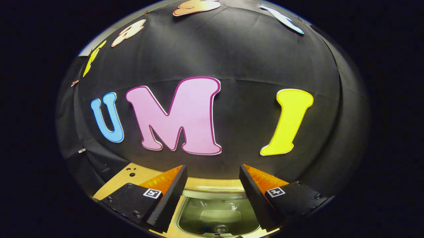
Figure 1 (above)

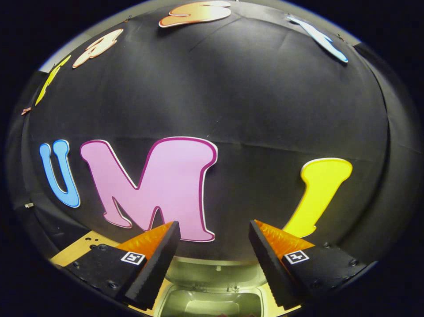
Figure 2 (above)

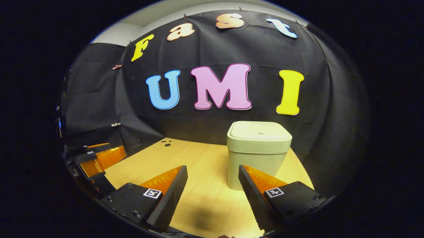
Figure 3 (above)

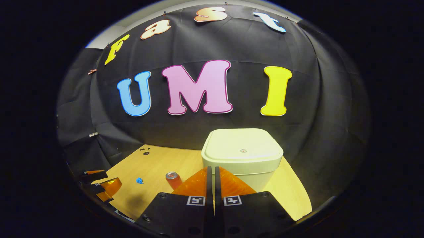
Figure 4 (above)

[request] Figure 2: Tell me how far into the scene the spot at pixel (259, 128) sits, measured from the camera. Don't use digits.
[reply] twenty-three centimetres
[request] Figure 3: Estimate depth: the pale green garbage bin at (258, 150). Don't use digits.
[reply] twenty-five centimetres
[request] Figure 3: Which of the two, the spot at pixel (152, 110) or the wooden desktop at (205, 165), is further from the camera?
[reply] the spot at pixel (152, 110)
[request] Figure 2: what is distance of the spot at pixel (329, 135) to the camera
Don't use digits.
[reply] twenty-one centimetres
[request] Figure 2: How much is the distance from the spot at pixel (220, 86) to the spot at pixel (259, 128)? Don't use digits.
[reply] eleven centimetres
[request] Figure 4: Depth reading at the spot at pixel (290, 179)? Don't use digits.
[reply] thirty-two centimetres
